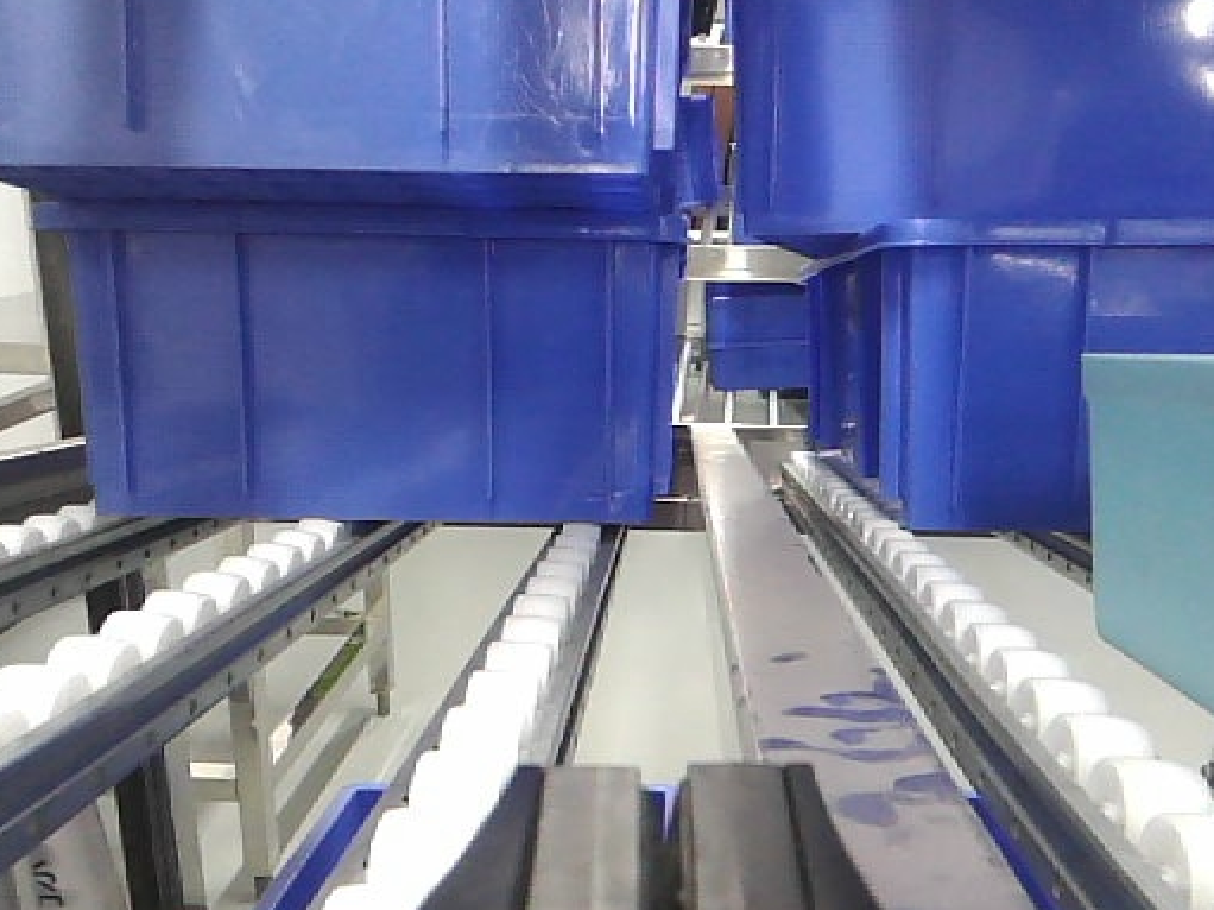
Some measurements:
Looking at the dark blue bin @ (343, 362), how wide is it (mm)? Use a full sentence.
The true width of the dark blue bin @ (343, 362) is 173 mm.
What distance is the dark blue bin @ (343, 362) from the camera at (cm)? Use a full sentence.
The range from the camera to the dark blue bin @ (343, 362) is 65.0 cm.
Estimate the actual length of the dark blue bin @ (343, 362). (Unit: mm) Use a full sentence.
From one end to the other, the dark blue bin @ (343, 362) is roughly 325 mm.
